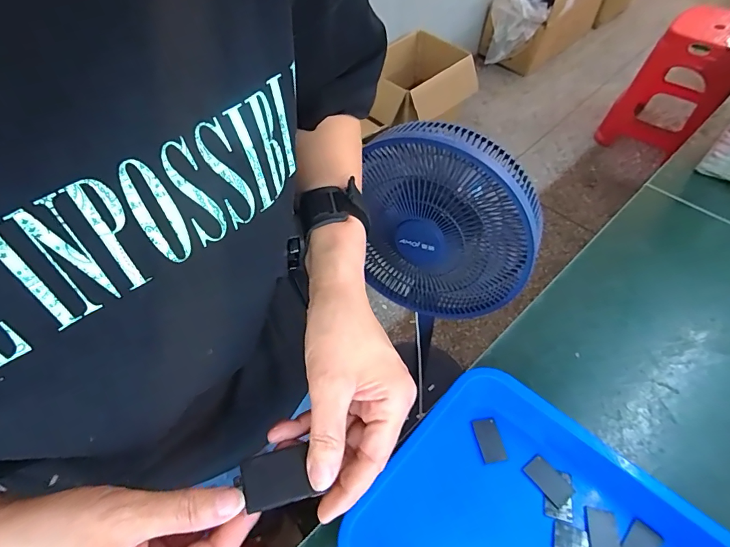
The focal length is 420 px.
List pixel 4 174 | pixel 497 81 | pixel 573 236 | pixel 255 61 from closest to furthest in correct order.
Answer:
pixel 4 174, pixel 255 61, pixel 573 236, pixel 497 81

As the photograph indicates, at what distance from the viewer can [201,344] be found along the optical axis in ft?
0.83

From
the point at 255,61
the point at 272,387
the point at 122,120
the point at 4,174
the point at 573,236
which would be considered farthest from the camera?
the point at 573,236

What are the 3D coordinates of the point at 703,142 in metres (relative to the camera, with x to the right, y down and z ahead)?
(0.585, -0.228, 0.772)

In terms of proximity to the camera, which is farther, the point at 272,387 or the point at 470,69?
the point at 470,69

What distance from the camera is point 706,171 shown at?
72.6 centimetres

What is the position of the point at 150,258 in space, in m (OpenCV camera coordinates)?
(-0.113, -0.008, 0.214)

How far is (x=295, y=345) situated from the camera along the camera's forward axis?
0.38m

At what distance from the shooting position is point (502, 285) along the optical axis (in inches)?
23.90

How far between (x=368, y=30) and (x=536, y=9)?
184.7 cm

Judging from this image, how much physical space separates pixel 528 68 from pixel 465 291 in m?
1.75

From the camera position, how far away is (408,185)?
0.58 metres

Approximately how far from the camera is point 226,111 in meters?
0.21

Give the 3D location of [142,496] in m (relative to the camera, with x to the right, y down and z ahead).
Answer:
(-0.120, 0.120, 0.219)

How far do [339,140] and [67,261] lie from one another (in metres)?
0.23

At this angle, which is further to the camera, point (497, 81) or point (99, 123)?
point (497, 81)

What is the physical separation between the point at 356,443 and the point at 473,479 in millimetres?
283

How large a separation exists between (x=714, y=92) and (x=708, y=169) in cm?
97.5

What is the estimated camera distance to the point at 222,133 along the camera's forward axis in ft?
0.70

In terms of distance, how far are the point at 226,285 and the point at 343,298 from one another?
0.07 m

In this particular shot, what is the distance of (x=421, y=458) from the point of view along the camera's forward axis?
0.49 meters

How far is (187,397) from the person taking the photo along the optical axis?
25.5cm
